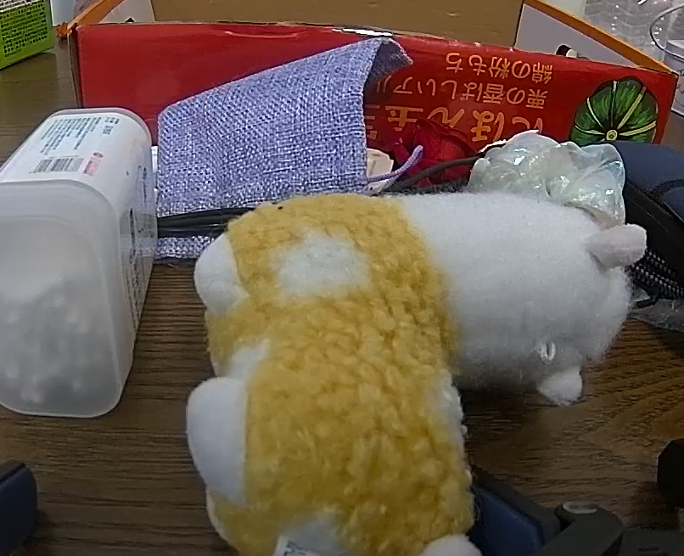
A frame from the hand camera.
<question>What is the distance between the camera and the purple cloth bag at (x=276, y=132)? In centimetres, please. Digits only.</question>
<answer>23.0</answer>
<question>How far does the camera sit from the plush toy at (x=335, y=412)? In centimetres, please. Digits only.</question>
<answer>10.9</answer>
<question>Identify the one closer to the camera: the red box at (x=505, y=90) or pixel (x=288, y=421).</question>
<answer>pixel (x=288, y=421)</answer>
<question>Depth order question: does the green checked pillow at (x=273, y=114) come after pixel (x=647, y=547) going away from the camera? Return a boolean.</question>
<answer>No green checked pillow in this image.</answer>
